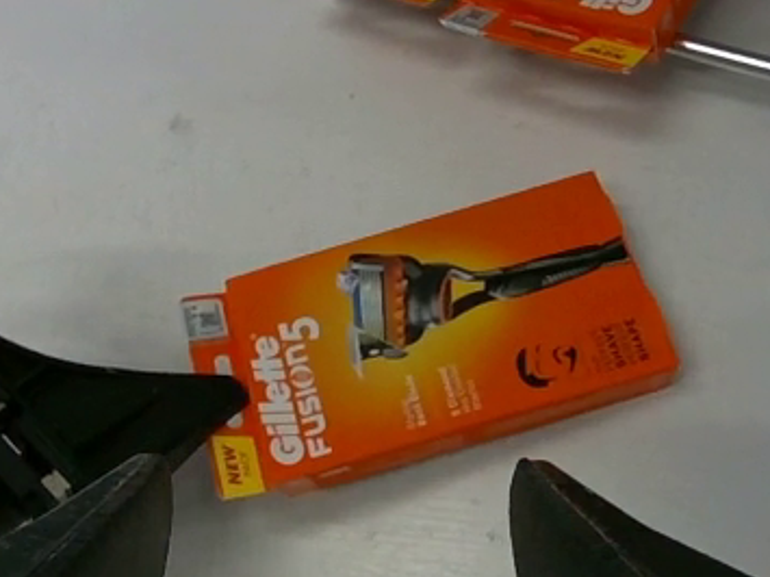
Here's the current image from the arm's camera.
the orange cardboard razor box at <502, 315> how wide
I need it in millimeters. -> Approx. 100 millimeters
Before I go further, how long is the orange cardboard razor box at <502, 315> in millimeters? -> Approx. 172 millimeters
